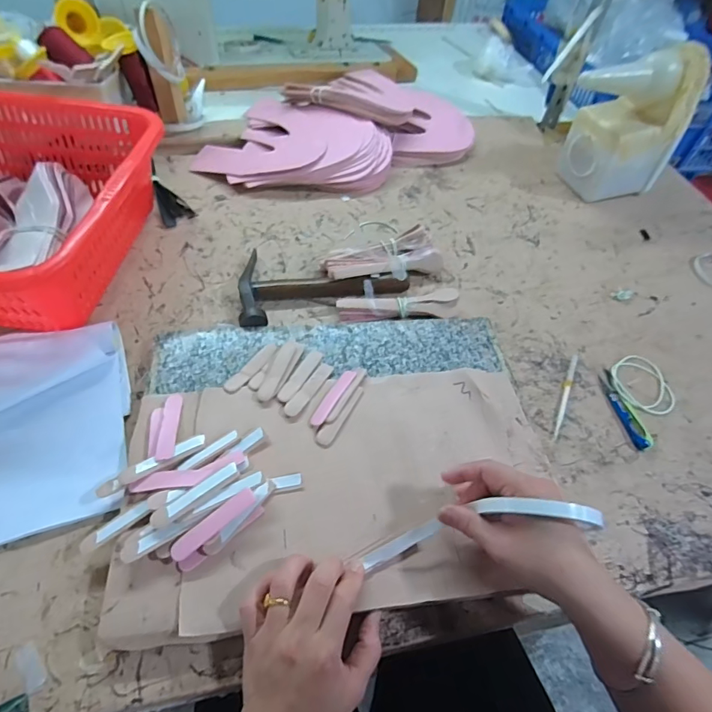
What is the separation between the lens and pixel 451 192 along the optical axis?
73.2 centimetres

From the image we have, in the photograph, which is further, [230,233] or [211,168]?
[211,168]

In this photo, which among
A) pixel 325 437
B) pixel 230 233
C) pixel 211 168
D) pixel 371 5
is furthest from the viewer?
pixel 371 5

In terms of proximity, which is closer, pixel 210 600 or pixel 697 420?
pixel 210 600

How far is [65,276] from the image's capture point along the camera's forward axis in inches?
17.15

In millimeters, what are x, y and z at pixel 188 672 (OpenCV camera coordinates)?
(-128, 240, 342)

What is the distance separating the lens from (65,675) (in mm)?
334

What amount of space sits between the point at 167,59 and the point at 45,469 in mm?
605

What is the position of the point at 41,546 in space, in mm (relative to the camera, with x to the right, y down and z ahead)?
(-271, 163, 383)

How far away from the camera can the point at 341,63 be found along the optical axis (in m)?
0.908

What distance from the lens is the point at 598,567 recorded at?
1.058 ft

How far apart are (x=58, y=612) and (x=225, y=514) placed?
0.484ft

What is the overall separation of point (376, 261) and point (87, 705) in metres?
0.512

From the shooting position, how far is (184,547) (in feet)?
1.192

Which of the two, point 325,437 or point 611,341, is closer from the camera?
point 325,437

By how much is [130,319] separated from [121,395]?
11.1cm

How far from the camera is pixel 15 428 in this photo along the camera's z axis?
428 millimetres

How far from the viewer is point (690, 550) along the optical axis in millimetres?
425

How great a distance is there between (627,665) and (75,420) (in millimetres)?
497

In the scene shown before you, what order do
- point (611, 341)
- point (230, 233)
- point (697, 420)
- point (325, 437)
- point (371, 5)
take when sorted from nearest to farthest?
point (325, 437), point (697, 420), point (611, 341), point (230, 233), point (371, 5)

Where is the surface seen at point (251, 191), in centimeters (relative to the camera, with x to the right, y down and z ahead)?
(-16.4, -25.8, 69.5)

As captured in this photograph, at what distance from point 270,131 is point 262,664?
0.730m

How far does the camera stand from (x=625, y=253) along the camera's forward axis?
67.0 centimetres
